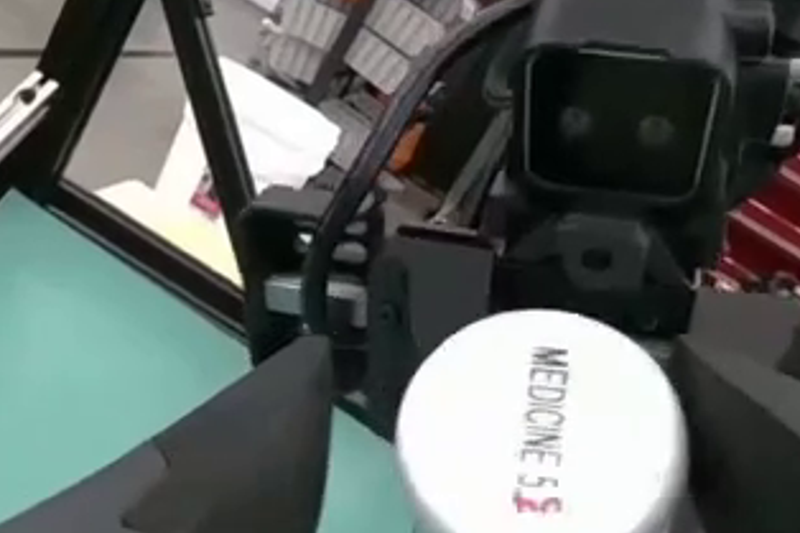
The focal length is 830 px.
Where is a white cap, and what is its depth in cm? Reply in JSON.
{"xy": [543, 429], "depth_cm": 9.5}
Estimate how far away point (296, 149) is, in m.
2.312
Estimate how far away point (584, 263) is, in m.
0.204
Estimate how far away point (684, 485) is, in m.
0.094
